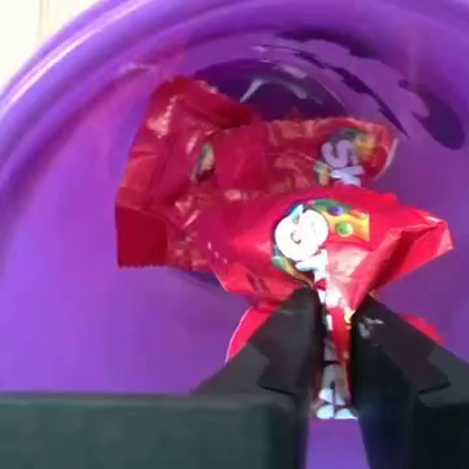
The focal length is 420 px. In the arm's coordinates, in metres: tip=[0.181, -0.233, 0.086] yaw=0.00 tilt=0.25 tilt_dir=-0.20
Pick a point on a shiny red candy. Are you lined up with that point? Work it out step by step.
Shiny red candy: at (325, 248)
Spot straight below the gripper: (266, 200)
Offset right in the picture ≈ -0.005 m, ignoring height (the point only appears right of the landing spot because of the viewpoint)
Offset up in the picture ≈ 0.022 m, ignoring height (the point only appears below the landing spot because of the viewpoint)
Picture right, in the arm's axes = (cos(yaw), sin(yaw)) = (cos(0.00), sin(0.00)) = (1.000, 0.000)
Picture up, in the arm's axes = (-sin(yaw), cos(yaw)) = (0.000, 1.000)
Move = offset right × picture right + offset up × picture up = -0.005 × (1.000, 0.000) + 0.022 × (0.000, 1.000) = (-0.005, 0.022) m
New position = tip + move = (0.181, -0.233) + (-0.005, 0.022) = (0.176, -0.211) m
Length of the move = √((-0.005)² + 0.022²) = 0.023 m
Lined up (within 0.02 m)? 0.023 ≥ 0.02, so no
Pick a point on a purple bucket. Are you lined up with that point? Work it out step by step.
Purple bucket: at (31, 313)
Spot straight below the gripper: (266, 200)
Offset right in the picture ≈ -0.070 m
Offset up in the picture ≈ 0.009 m, ignoring height (the point only appears below the landing spot because of the viewpoint)
Picture right, in the arm's axes = (cos(yaw), sin(yaw)) = (cos(0.00), sin(0.00)) = (1.000, 0.000)
Picture up, in the arm's axes = (-sin(yaw), cos(yaw)) = (0.000, 1.000)
Move = offset right × picture right + offset up × picture up = -0.070 × (1.000, 0.000) + 0.009 × (0.000, 1.000) = (-0.070, 0.009) m
New position = tip + move = (0.181, -0.233) + (-0.070, 0.009) = (0.111, -0.224) m
Length of the move = √((-0.070)² + 0.009²) = 0.071 m
Lined up (within 0.02 m)? 0.071 ≥ 0.02, so no
